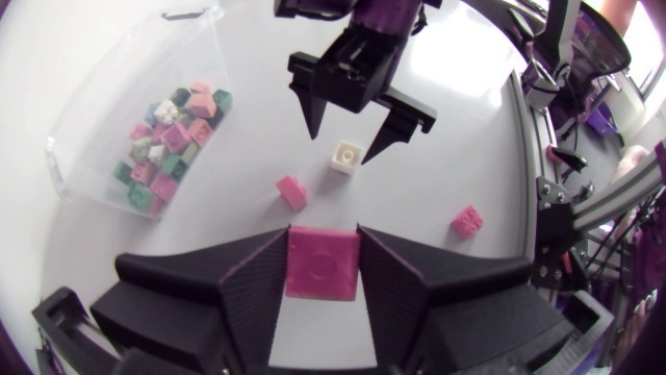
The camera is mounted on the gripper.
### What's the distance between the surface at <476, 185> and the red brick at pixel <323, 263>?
290 mm

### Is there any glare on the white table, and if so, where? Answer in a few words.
Yes, near the top right.

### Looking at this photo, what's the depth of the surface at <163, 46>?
298 mm

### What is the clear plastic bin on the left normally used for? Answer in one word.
Storage

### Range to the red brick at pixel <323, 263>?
92 mm

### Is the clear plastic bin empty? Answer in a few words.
No, it holds blocks.

